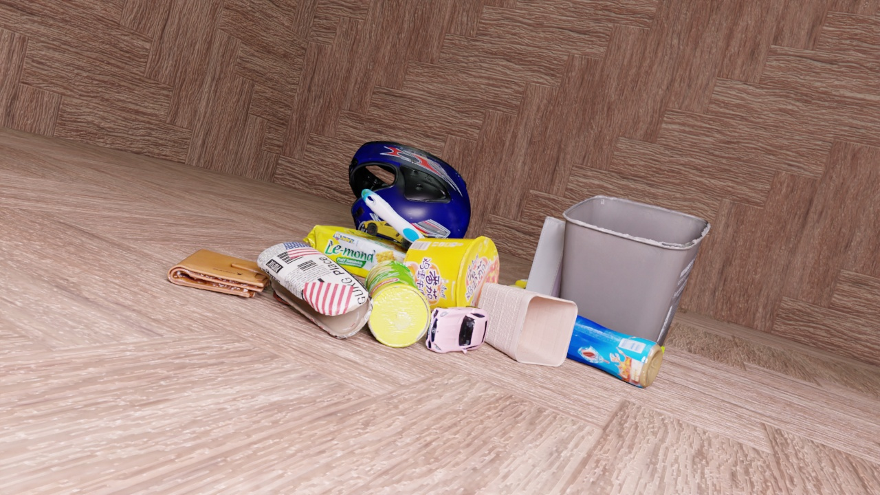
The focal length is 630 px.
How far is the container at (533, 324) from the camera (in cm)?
85.8
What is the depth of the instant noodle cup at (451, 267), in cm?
96.4
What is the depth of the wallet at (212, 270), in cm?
77.6
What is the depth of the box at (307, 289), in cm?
69.7
